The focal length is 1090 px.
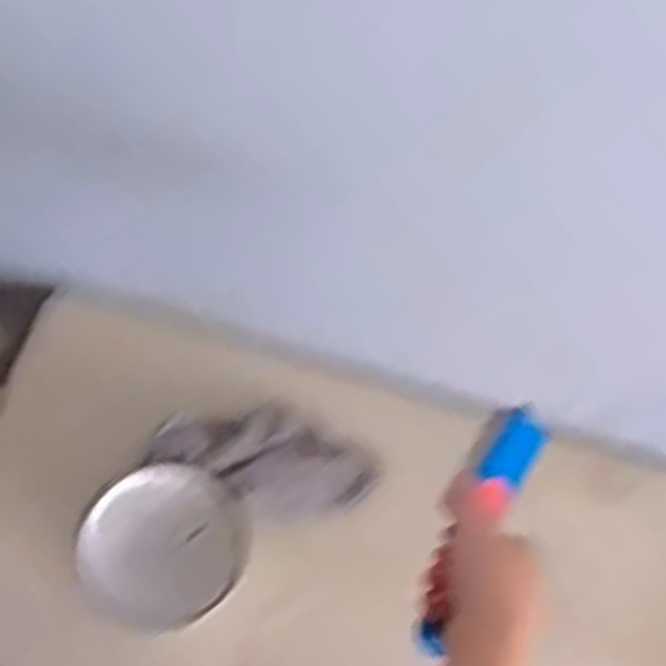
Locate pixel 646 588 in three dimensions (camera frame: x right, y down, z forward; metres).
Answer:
(0.270, 0.220, 0.950)

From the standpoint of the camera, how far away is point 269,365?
3.321 ft

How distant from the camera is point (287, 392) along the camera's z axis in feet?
3.292

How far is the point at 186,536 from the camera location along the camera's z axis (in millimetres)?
896

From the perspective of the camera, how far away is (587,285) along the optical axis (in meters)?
1.013

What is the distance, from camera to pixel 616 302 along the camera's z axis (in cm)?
100.2

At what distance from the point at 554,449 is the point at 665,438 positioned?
9.5cm

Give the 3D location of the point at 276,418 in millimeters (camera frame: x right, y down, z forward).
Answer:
(-50, 75, 956)

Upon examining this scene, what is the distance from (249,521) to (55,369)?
0.770 feet

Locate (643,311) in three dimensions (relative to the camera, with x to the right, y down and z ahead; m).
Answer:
(0.280, -0.020, 0.993)

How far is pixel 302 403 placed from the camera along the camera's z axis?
100.1 cm

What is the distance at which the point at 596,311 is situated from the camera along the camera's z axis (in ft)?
3.311

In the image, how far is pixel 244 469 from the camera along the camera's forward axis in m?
0.917

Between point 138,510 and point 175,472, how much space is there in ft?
0.141

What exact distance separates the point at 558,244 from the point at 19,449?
0.536 meters

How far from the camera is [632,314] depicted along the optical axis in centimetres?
99.8
